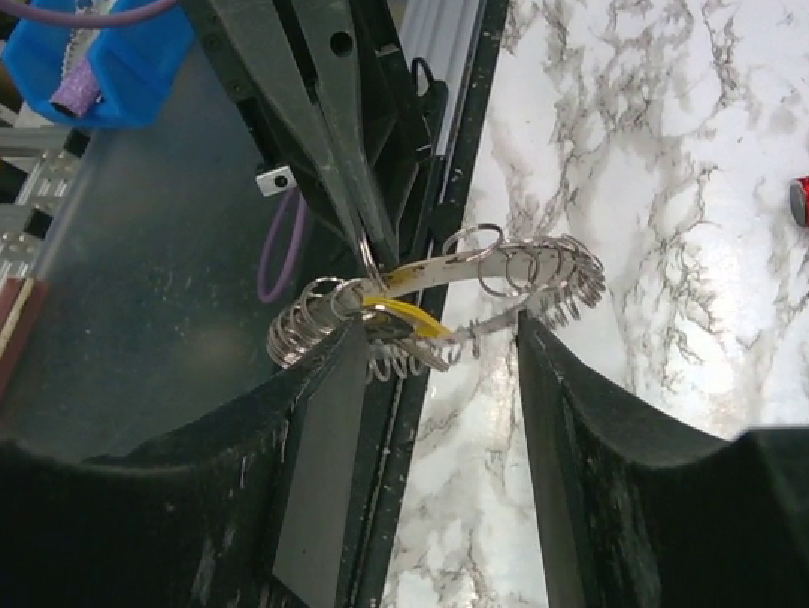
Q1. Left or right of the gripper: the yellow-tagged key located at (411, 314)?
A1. left

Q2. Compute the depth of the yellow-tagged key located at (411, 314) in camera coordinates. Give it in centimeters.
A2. 19.6 cm

